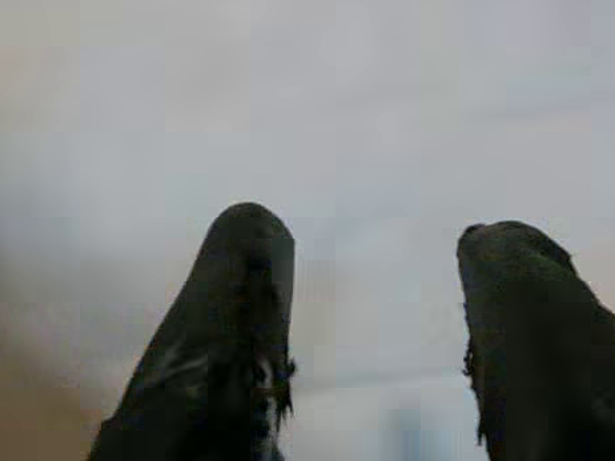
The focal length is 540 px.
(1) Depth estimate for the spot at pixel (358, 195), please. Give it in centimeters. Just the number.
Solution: 20.7
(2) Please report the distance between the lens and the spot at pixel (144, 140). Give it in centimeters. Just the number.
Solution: 26.9
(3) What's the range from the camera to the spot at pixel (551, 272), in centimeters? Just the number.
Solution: 7.4
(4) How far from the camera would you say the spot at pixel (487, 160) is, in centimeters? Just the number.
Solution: 19.8
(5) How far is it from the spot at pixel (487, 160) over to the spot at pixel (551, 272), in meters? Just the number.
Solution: 0.132
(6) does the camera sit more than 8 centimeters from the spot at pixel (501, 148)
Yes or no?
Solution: yes
